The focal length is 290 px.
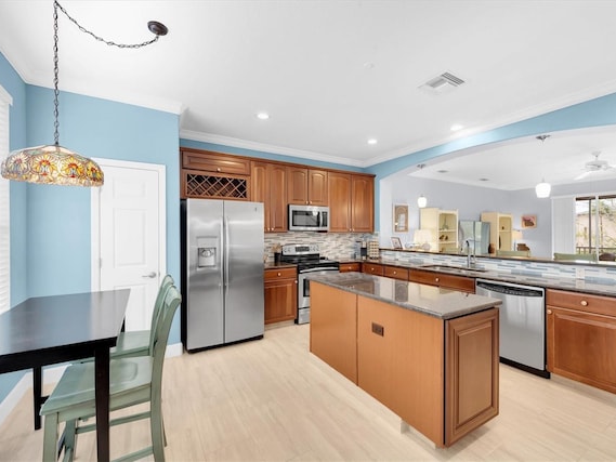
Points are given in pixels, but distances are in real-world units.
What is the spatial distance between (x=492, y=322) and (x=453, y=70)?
1980 millimetres

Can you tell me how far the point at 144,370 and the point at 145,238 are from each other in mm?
1602

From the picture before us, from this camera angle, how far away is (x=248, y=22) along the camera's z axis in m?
1.87

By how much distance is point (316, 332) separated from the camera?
2868 millimetres

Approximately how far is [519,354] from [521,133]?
2310 millimetres

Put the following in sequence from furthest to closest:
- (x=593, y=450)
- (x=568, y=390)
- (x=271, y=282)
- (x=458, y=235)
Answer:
(x=458, y=235), (x=271, y=282), (x=568, y=390), (x=593, y=450)

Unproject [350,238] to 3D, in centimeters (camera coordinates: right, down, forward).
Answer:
(80, 15, 549)

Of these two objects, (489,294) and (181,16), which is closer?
(181,16)

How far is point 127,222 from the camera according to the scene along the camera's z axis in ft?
9.41

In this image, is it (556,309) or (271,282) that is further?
(271,282)

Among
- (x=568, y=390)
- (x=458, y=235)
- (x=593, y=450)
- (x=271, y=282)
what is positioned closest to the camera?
(x=593, y=450)

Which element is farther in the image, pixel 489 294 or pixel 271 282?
pixel 271 282

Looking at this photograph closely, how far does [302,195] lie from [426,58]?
2.64m

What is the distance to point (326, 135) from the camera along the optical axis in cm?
405

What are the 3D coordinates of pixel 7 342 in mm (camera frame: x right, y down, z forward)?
(-1309, 486, 1284)

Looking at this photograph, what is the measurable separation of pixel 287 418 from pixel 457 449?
3.67 ft

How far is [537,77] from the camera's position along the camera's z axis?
2.44 m

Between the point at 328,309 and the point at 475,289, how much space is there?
1663 mm

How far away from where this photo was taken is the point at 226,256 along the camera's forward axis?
3.41 meters

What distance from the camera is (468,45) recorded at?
205 cm

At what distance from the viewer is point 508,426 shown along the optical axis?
1.97 m

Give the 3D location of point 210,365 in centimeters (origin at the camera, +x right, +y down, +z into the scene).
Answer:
(-99, 136, 297)

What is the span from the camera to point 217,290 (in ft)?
11.0
